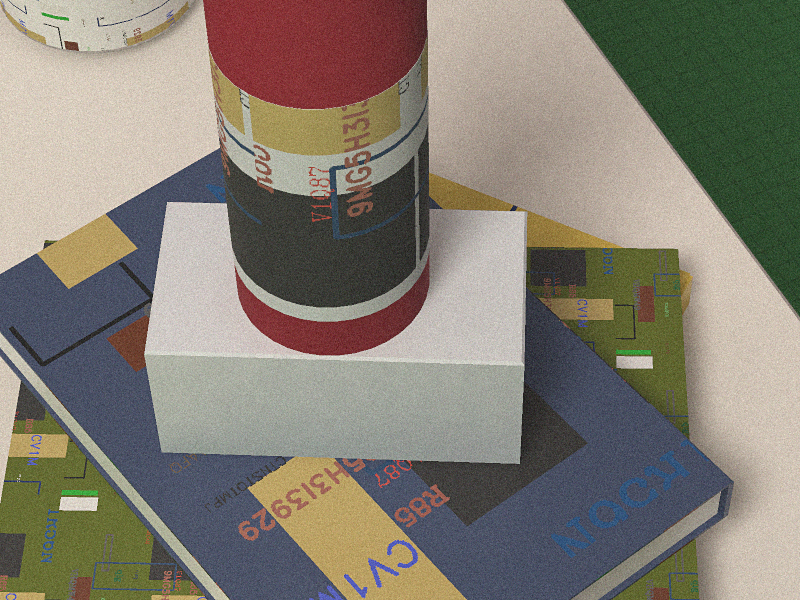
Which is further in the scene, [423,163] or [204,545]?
[204,545]

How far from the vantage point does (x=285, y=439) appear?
0.622 meters

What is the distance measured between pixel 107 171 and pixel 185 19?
76mm

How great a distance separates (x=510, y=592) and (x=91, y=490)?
130mm

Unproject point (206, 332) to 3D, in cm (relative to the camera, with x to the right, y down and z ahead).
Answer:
(-5.2, 0.9, 59.7)

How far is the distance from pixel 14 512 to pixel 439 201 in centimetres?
17.6

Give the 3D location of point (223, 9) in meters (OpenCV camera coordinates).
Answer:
(-0.040, -0.067, 0.508)

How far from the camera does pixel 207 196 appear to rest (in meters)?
0.691

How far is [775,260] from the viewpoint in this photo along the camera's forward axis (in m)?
1.679

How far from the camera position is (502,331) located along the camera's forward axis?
23.45 inches

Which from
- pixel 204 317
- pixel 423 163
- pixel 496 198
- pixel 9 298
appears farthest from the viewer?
pixel 496 198

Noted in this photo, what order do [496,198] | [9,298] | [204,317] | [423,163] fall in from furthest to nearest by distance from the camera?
[496,198]
[9,298]
[204,317]
[423,163]

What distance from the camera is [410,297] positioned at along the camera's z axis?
0.589 meters

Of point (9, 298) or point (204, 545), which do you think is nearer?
point (204, 545)

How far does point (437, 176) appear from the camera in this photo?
731 mm

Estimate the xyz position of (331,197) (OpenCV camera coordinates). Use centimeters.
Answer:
(-1.7, -2.5, 54.1)

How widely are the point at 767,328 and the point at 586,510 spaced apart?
0.404 feet

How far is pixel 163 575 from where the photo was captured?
627 millimetres

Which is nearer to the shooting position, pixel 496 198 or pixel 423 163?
pixel 423 163

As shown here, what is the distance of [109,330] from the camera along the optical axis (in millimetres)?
659

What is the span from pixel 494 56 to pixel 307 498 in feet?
0.739

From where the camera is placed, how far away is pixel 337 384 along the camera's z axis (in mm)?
600

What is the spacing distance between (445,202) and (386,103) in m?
0.202
